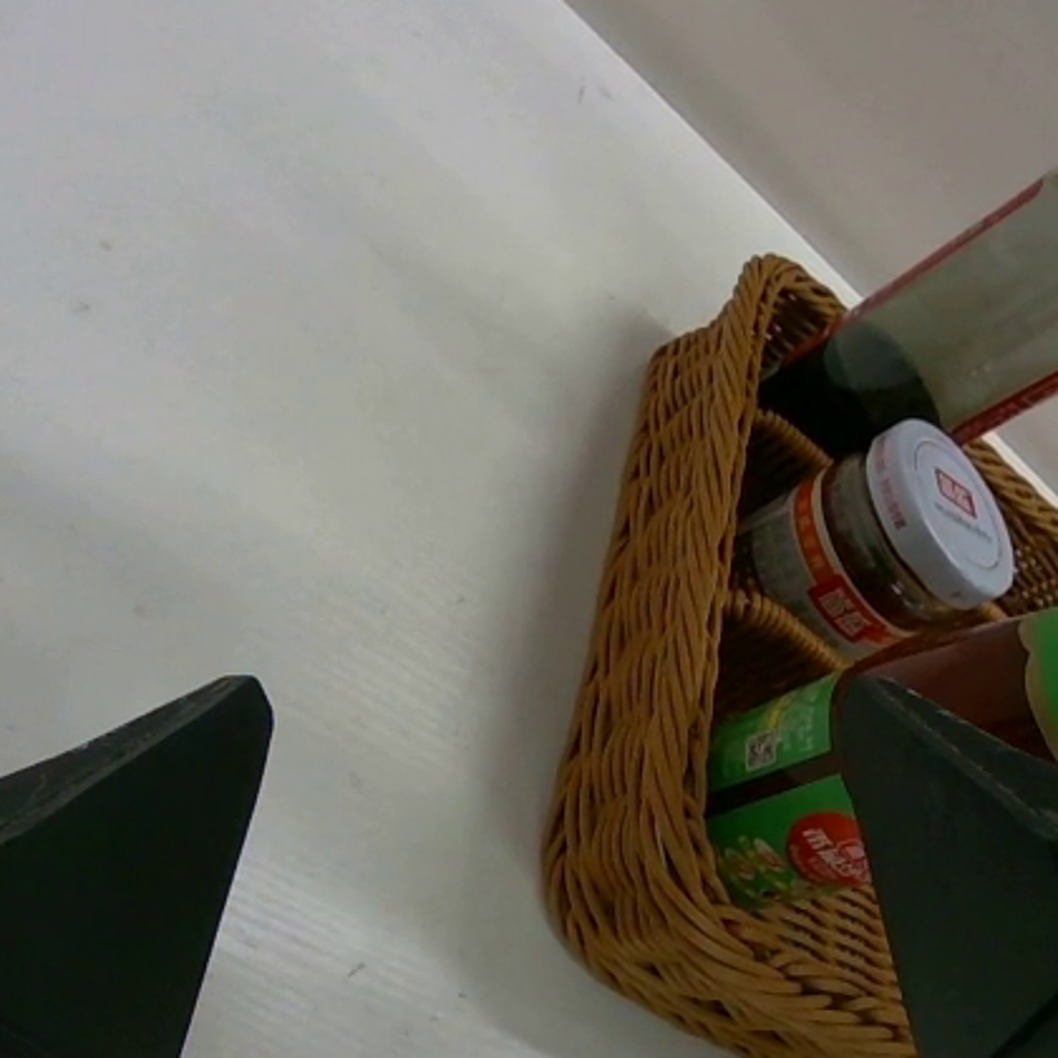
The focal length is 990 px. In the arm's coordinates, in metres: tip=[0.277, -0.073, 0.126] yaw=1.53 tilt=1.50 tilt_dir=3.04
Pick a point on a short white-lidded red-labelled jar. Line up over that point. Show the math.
Short white-lidded red-labelled jar: pixel (882, 550)
Spot straight below the gripper: (238, 882)
Offset right in the picture ≈ 0.136 m
Offset up in the picture ≈ 0.103 m
Picture right, in the arm's axes = (cos(yaw), sin(yaw)) = (cos(1.53), sin(1.53)) = (0.041, 0.999)
Picture up, in the arm's axes = (-sin(yaw), cos(yaw)) = (-0.999, 0.041)
Move = offset right · picture right + offset up · picture up = 0.136 · (0.041, 0.999) + 0.103 · (-0.999, 0.041) = (-0.097, 0.140) m
New position = tip + move = (0.277, -0.073) + (-0.097, 0.140) = (0.180, 0.067) m
Distance to move = √((-0.097)² + 0.140²) = 0.170 m
Lined up to begin with (within 0.02 m)? 0.170 ≥ 0.02, so no
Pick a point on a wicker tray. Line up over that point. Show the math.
Wicker tray: pixel (787, 986)
Spot straight below the gripper: (238, 882)
Offset right in the picture ≈ 0.114 m
Offset up in the picture ≈ -0.017 m
Picture right, in the arm's axes = (cos(yaw), sin(yaw)) = (cos(1.53), sin(1.53)) = (0.041, 0.999)
Picture up, in the arm's axes = (-sin(yaw), cos(yaw)) = (-0.999, 0.041)
Move = offset right · picture right + offset up · picture up = 0.114 · (0.041, 0.999) + (-0.017) · (-0.999, 0.041) = (0.022, 0.113) m
New position = tip + move = (0.277, -0.073) + (0.022, 0.113) = (0.299, 0.040) m
Distance to move = √(0.022² + 0.113²) = 0.115 m
Lined up to begin with (within 0.02 m)? 0.115 ≥ 0.02, so no
